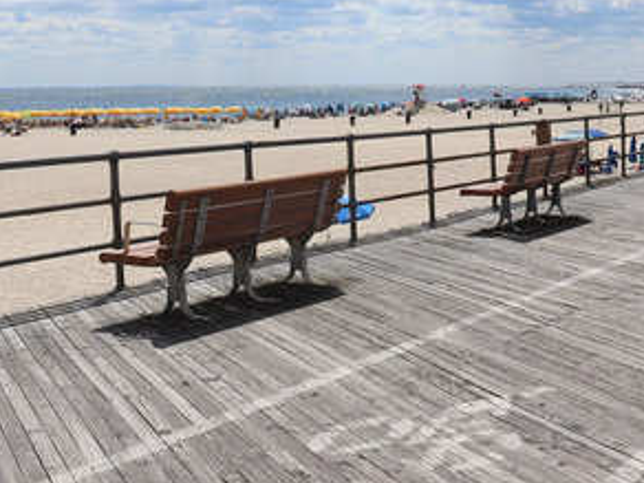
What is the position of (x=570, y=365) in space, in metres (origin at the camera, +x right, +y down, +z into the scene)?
(1.50, 0.76, 5.93)

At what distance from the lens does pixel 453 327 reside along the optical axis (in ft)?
22.6

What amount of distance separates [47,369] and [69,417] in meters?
0.97

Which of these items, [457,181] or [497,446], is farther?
[457,181]

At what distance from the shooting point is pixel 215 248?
7.04 m

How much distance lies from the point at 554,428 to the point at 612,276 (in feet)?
13.5

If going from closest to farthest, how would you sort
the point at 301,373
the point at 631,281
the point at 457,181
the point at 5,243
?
the point at 301,373 < the point at 631,281 < the point at 5,243 < the point at 457,181

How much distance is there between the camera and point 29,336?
21.8 ft

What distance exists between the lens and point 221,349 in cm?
631

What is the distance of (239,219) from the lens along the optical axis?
7204 millimetres

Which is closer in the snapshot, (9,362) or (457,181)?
(9,362)

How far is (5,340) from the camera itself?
256 inches

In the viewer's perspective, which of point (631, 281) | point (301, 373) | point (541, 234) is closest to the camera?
point (301, 373)

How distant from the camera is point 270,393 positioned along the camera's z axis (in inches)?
211

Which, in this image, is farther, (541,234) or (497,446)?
(541,234)

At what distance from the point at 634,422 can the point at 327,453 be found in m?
1.61

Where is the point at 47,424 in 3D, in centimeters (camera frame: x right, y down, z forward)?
(-142, 94, 483)

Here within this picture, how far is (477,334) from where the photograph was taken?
21.9ft

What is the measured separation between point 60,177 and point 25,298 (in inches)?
904

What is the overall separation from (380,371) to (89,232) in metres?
16.5

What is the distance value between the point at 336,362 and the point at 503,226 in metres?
5.85

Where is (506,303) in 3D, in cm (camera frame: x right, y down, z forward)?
(143, 49, 762)

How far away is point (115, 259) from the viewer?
717 cm
